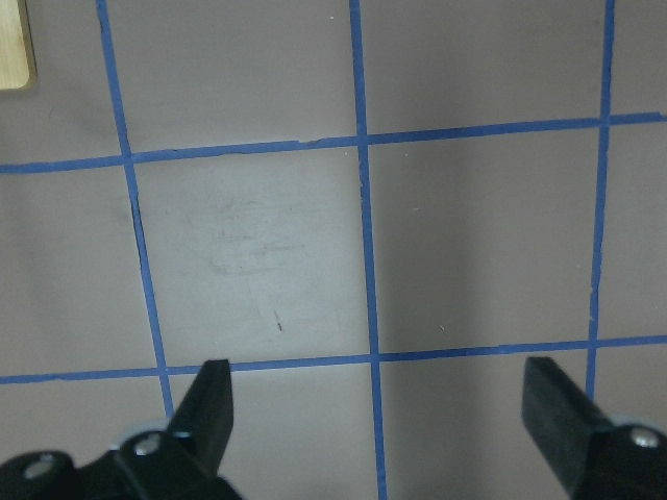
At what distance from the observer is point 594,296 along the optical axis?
1.718ft

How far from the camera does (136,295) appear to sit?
0.528 m

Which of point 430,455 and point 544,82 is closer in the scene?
point 544,82

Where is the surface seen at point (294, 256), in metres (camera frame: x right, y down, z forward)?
(-0.050, 0.009, 0.516)

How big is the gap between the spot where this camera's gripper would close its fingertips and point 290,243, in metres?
0.362

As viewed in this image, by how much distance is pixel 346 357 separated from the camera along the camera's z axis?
543 mm

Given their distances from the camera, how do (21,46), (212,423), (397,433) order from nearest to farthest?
(212,423) → (21,46) → (397,433)

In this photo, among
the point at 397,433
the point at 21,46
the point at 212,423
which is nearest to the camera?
the point at 212,423

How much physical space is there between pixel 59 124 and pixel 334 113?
274mm

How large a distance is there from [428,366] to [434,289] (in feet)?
0.298

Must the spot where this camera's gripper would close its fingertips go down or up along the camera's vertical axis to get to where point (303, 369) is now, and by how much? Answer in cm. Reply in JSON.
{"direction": "down", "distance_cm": 9.7}

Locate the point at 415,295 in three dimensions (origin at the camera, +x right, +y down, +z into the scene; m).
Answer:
(0.079, 0.051, 0.525)

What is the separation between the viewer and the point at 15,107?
18.97 inches

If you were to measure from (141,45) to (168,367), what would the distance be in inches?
13.33

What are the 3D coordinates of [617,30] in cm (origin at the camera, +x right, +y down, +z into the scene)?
(26.1, -20.7, 46.1)

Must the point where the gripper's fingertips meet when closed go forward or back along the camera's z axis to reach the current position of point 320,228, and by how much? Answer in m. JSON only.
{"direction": "forward", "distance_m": 0.350}

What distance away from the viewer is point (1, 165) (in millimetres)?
495

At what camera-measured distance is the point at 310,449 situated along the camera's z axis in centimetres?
57.2

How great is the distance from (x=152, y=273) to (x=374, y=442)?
31.6cm

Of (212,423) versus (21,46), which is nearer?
(212,423)

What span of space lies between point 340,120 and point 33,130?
0.307 metres

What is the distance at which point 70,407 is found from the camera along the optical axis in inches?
22.08

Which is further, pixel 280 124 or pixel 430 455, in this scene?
pixel 430 455

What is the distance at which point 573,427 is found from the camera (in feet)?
0.366

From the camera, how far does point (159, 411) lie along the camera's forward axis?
56.1 centimetres

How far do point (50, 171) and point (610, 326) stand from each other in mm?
614

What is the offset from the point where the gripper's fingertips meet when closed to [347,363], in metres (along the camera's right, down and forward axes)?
(-0.005, 0.090, 0.386)
